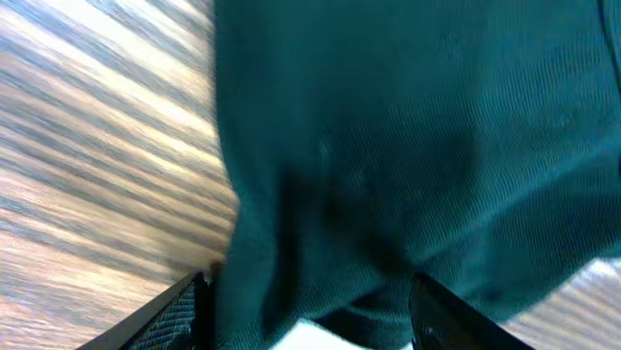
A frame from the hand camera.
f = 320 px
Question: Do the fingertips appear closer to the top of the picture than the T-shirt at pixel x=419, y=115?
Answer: No

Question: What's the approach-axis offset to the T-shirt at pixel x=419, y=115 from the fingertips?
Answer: 1.4 centimetres

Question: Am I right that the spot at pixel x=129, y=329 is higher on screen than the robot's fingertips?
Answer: No

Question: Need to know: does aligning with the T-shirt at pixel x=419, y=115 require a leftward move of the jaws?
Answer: No

